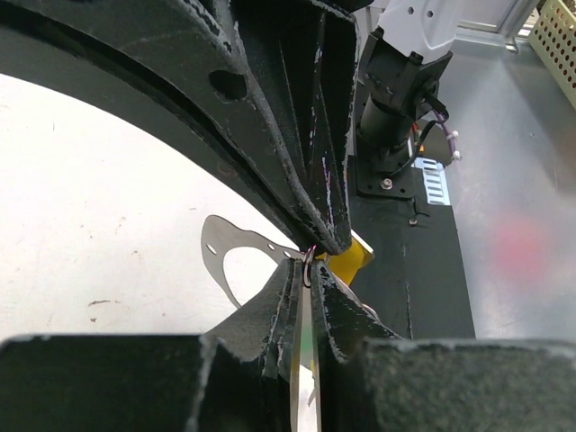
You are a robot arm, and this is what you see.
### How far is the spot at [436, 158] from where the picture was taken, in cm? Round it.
Roughly 50 cm from the viewpoint.

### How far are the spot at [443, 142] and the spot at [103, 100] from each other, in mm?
Estimated: 498 mm.

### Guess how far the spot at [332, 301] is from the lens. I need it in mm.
That's 98 mm.

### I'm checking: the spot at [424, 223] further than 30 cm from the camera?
yes

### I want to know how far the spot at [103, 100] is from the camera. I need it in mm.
It's roughly 98 mm from the lens.

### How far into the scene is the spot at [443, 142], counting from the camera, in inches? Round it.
20 in from the camera.

